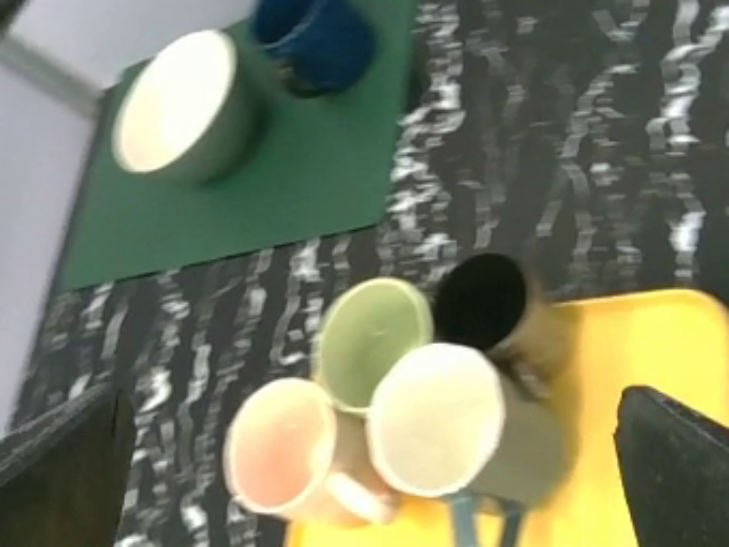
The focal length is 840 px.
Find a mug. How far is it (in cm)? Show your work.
Position in the image: (455, 438)
Edges: (391, 373), (529, 511)
Span in pixels = sqrt((529 - 391)^2 + (511 - 373)^2) = 195 px
Actual span: about 11.1 cm
Depth = focal length * actual span / span in pixels = 840 * 11.1 / 195 = 47.8 cm
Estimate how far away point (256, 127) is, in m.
0.81
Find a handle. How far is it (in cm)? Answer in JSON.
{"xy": [466, 503], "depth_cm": 42.9}
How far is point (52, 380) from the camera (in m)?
0.88
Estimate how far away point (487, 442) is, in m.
0.42
